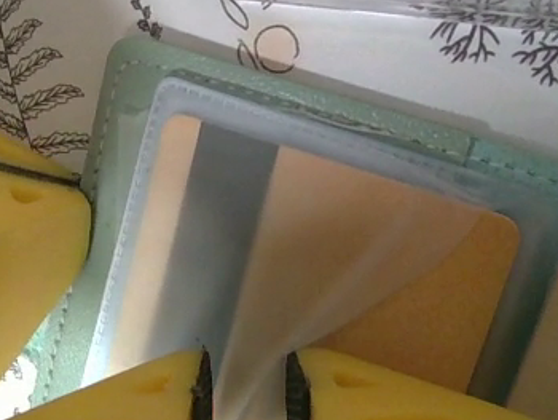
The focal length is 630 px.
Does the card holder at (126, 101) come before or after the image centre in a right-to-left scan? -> after
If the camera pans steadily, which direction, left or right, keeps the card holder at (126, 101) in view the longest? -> left
